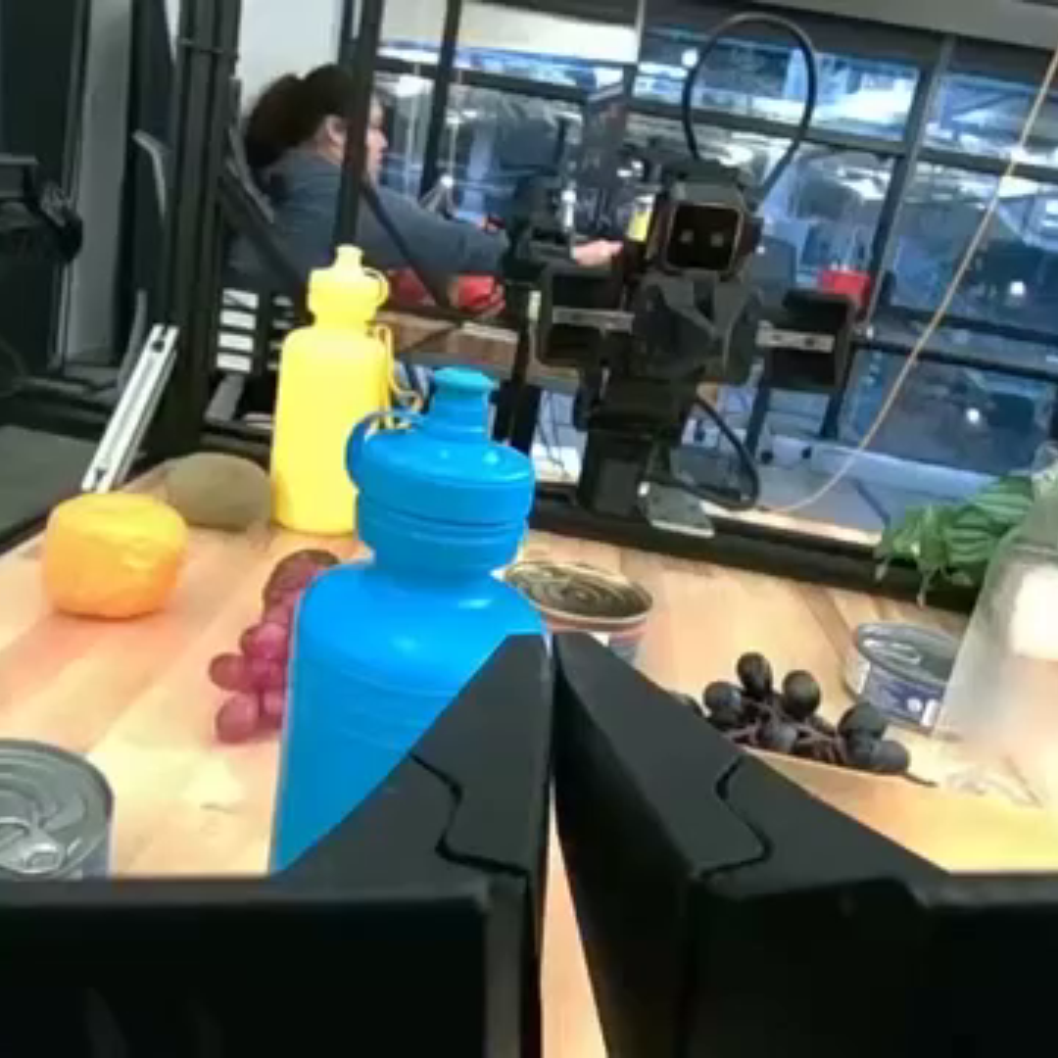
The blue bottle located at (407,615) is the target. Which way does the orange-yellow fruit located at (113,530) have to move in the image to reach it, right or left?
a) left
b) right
b
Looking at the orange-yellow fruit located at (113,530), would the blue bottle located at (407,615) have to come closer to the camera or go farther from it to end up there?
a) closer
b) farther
b
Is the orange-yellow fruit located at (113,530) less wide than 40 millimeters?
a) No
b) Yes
a
